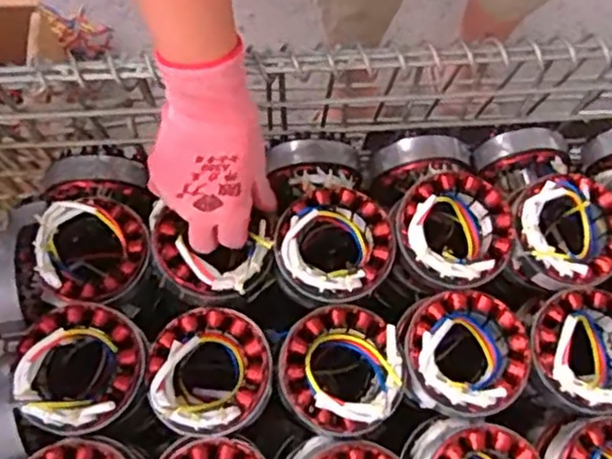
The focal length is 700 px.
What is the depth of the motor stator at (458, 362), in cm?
50.5
